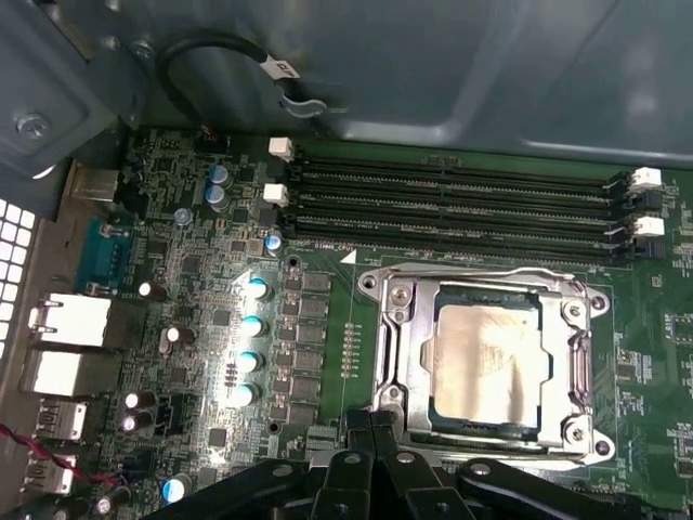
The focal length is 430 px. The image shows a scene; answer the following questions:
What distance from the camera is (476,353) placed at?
0.164m

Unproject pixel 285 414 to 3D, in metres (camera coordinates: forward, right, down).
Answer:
(0.166, -0.023, 0.058)

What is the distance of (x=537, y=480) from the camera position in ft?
0.328

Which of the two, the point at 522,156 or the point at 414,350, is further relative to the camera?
the point at 522,156

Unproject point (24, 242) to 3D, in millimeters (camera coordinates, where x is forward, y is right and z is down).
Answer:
(141, -106, -8)

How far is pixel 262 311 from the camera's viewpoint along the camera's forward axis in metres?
0.175

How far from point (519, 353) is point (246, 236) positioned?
0.390ft

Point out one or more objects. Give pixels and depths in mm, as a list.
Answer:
- thin metal lever [523, 269]: 176 mm
- cpu cover [397, 347]: 167 mm

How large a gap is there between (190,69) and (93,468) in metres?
0.152

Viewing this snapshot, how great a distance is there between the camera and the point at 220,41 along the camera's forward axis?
13.6 centimetres

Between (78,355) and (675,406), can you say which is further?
(675,406)

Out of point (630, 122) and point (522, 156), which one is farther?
point (522, 156)

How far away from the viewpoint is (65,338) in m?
0.145

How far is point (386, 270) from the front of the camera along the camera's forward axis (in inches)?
6.95

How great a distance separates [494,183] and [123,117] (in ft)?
0.478

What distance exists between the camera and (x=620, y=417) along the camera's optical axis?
166 mm

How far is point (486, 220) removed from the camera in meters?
0.180

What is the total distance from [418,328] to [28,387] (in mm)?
138
